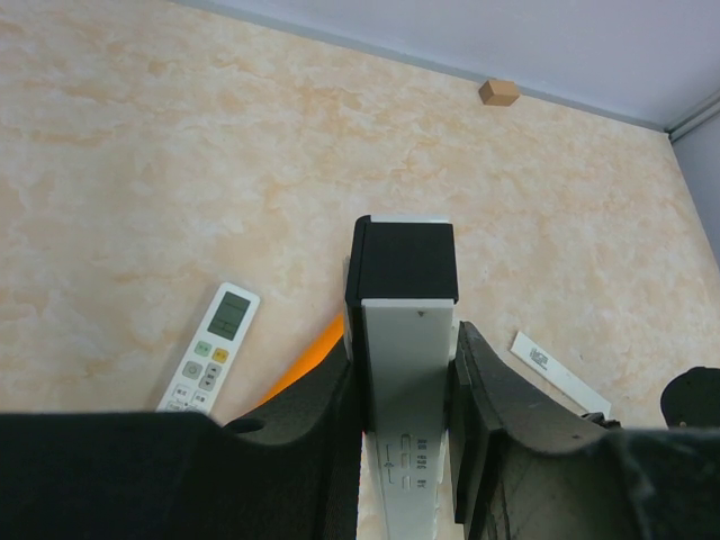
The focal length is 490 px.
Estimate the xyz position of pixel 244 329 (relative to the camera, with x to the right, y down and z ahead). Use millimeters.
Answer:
(-93, 49, 412)

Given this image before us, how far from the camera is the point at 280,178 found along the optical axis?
502mm

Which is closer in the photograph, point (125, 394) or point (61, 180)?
point (125, 394)

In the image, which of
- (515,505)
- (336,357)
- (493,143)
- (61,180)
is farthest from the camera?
(493,143)

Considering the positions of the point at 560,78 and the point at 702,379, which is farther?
the point at 560,78

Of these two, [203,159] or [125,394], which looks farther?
[203,159]

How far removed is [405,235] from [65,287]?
370 mm

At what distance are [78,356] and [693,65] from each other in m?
0.918

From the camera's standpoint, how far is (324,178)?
0.521 meters

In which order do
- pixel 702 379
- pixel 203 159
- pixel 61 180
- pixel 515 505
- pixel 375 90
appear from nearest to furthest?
pixel 515 505, pixel 702 379, pixel 61 180, pixel 203 159, pixel 375 90

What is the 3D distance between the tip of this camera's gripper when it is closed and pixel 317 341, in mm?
284

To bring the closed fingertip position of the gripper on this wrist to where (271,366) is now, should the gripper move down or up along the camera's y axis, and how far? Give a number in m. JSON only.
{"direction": "down", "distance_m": 0.063}

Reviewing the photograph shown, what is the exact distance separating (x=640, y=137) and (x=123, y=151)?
31.36 inches

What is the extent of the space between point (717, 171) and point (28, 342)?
3.343 ft

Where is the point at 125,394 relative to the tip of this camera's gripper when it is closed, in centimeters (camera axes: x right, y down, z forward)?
(-19.1, 7.4, 23.4)

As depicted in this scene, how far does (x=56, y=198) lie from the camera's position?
1.370ft

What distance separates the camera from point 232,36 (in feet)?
1.795

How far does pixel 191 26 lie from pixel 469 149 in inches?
13.66

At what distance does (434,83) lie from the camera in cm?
64.4

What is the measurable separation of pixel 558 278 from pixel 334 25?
1.388 ft

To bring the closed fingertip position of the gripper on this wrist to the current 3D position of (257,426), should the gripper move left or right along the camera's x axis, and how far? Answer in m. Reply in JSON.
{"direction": "left", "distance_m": 0.033}

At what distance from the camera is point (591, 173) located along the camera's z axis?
27.85 inches

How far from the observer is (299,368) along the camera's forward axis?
407mm

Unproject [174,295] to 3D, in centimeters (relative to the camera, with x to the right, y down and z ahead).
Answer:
(-15.2, 2.1, 42.2)

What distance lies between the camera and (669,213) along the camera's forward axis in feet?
2.471

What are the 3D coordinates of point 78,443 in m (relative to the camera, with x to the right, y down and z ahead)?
(-0.019, 0.012, 0.035)

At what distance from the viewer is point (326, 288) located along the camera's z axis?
47.5 centimetres
